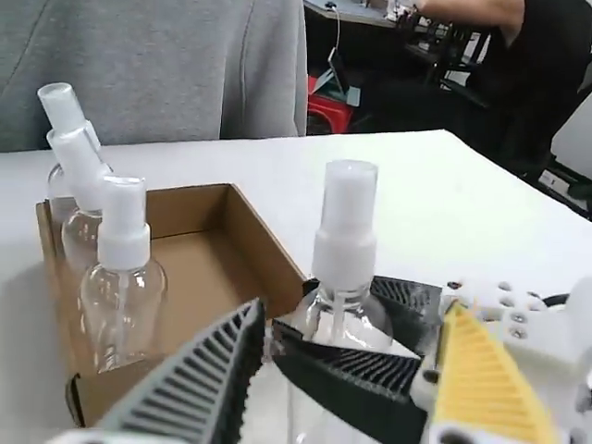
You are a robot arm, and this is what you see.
[request] is point (214, 62) behind point (536, 429) depth-wise
(Y/N)
[reply] Y
[request] Please tell me the depth of point (268, 270) as seen from the camera. Measure in cm.
[reply] 33.5 centimetres
[request] Between point (273, 132) and point (550, 76), which is further from where the shot was taken?
[reply] point (550, 76)
[request] is point (442, 88) further away than 360 centimetres from cam
(Y/N)
[reply] N
[request] What's the as-the-crow-flies distance from point (453, 322) to point (442, 88)? Measure in cm.
[reply] 189.8 centimetres
